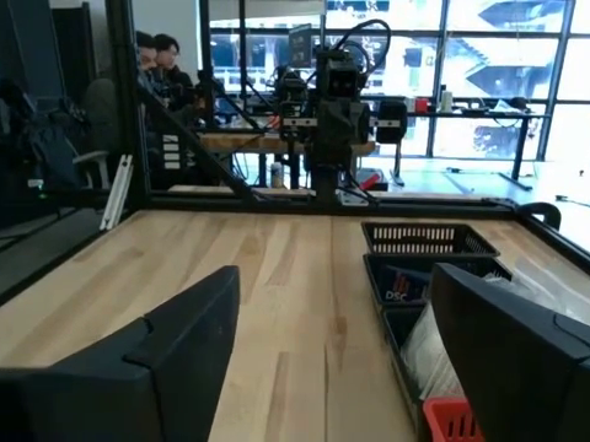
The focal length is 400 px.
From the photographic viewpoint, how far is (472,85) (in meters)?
4.09

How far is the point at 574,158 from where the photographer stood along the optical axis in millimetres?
4022

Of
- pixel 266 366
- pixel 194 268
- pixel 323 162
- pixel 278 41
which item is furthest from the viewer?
pixel 278 41

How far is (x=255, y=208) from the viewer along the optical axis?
0.77m

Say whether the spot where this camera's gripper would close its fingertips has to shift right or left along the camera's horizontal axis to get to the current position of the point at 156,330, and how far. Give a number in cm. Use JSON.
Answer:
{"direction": "left", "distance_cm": 3.7}

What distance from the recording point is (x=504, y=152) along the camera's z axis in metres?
4.13

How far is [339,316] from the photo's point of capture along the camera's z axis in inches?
17.27

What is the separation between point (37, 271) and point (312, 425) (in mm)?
414

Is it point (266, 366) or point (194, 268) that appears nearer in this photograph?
point (266, 366)

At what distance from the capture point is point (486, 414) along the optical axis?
0.08 metres

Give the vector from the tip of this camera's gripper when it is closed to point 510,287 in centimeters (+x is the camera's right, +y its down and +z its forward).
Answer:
(16.6, 3.7, 21.9)

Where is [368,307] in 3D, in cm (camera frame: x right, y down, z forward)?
(8.3, 9.8, 45.5)

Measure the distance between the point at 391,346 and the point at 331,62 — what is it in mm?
428

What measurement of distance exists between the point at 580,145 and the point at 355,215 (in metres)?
4.33

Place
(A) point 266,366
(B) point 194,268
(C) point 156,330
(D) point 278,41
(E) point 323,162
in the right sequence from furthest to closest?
(D) point 278,41 > (E) point 323,162 > (B) point 194,268 > (A) point 266,366 > (C) point 156,330

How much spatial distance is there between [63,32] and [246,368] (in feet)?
11.97

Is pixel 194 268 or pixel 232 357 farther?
pixel 194 268

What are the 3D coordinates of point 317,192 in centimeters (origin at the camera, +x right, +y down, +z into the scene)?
(4.3, -5.5, 76.4)

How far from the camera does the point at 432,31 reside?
4.02 meters

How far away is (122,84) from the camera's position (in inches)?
27.52

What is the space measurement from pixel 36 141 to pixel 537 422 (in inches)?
35.01

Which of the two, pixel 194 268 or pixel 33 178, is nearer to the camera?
pixel 194 268

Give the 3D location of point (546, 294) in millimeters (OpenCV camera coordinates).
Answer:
(206, 60, 322)

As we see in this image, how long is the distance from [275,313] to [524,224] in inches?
20.87

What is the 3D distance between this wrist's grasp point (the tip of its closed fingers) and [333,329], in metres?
0.32

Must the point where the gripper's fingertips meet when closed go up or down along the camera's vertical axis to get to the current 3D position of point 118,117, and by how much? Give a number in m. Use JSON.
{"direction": "up", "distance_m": 0.202}

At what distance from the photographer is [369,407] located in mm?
317
